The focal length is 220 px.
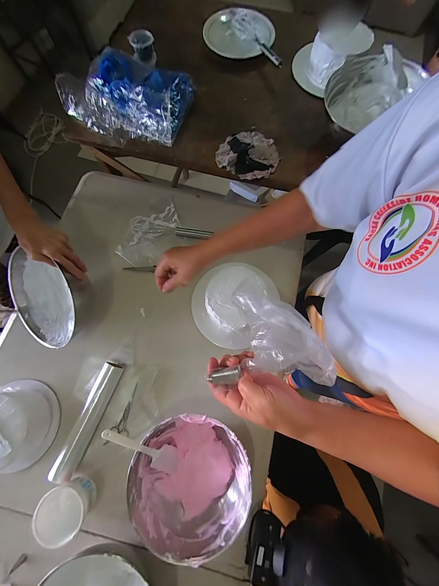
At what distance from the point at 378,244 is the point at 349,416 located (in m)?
0.231

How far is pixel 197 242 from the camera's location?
68.5cm

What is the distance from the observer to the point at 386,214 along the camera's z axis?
218 mm

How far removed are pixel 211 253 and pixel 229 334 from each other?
27.2 cm

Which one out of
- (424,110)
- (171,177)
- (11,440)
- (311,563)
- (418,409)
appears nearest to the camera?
(424,110)

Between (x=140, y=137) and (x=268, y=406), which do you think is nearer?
(x=268, y=406)

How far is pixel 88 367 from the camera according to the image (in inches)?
22.74

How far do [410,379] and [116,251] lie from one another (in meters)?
0.705

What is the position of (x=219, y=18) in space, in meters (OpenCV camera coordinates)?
(-0.001, -0.934, 0.760)

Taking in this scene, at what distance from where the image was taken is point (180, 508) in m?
0.479

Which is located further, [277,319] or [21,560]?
[21,560]

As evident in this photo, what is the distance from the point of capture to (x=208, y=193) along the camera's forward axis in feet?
5.550

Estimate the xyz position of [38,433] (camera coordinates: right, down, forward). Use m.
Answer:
(-0.404, 0.311, 0.496)

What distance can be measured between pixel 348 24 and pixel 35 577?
2.935 meters

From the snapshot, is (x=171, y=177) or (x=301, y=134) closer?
(x=301, y=134)

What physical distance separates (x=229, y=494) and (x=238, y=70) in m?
1.157

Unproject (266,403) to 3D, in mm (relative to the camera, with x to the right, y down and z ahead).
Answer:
(57, 133, 268)

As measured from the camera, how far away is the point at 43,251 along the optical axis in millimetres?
448

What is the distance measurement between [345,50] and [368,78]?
110mm

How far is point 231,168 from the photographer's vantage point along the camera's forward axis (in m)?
0.592

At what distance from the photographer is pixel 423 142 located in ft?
0.572

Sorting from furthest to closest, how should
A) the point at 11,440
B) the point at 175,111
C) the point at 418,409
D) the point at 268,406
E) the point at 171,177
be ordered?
the point at 171,177
the point at 175,111
the point at 11,440
the point at 268,406
the point at 418,409

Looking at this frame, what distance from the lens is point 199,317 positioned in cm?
61.6
